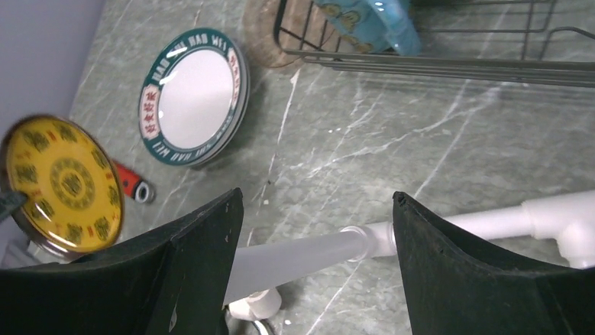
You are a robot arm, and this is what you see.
Is the dish rack @ (545, 29) at a distance of at most 0.2 meters from the gripper's fingertips, in a straight line? -> no
The dish rack @ (545, 29) is fixed in place; which horizontal direction should the dark yellow-centred plate @ (58, 168) be shifted to reach it? -> right
Regarding the picture, is the dish rack @ (545, 29) down or up from the dark yellow-centred plate @ (58, 168)? -> up
